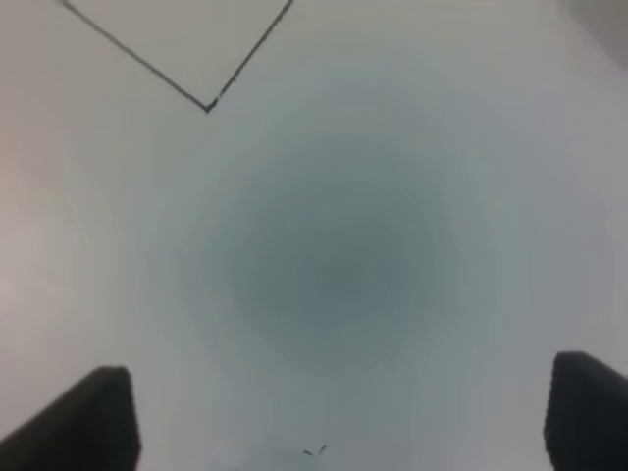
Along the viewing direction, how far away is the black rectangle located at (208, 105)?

~375 mm

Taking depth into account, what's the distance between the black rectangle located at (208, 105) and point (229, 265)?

~102 mm

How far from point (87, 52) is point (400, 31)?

~199 mm

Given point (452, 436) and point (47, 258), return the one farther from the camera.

point (452, 436)

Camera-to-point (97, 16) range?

~354 mm

